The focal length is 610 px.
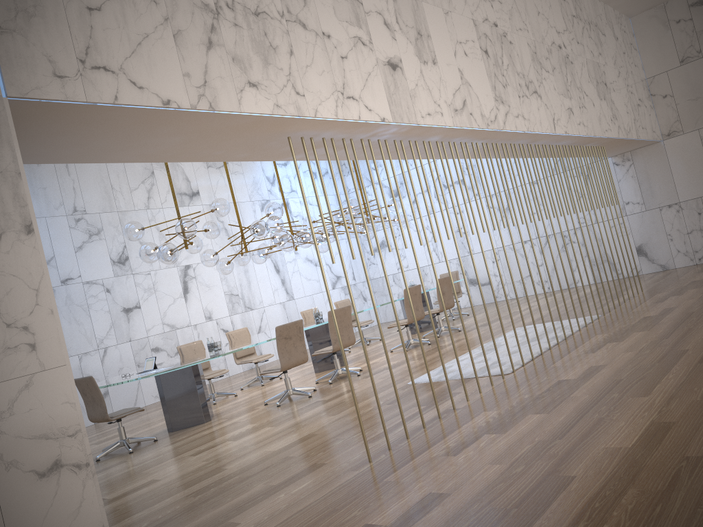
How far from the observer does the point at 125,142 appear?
3835mm

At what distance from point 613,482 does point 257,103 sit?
300 cm

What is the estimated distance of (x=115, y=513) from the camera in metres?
4.75

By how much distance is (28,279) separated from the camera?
2.67 meters

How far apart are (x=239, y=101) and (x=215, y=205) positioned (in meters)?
5.19

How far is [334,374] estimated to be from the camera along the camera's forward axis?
28.4 ft

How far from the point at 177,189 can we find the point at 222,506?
9.69m

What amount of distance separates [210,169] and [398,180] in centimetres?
496

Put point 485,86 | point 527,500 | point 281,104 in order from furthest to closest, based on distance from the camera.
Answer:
point 485,86, point 281,104, point 527,500

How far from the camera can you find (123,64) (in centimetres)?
326

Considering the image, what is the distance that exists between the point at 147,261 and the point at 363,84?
454 cm

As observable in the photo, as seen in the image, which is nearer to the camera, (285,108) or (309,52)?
(285,108)

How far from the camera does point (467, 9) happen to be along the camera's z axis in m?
6.57

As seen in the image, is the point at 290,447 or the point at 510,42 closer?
the point at 290,447

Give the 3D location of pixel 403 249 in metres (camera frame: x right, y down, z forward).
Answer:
(1.38, -0.37, 16.19)

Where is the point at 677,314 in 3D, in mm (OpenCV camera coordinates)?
(3818, 598, 7121)

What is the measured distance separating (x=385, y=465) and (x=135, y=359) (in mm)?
8393

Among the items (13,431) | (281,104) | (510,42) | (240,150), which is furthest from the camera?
(510,42)

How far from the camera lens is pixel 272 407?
7.75 metres

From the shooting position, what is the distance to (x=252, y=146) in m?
4.69

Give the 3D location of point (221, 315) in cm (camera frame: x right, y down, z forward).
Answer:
(-280, 111, 1309)

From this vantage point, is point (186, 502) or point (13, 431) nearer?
point (13, 431)

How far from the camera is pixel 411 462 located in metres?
4.17
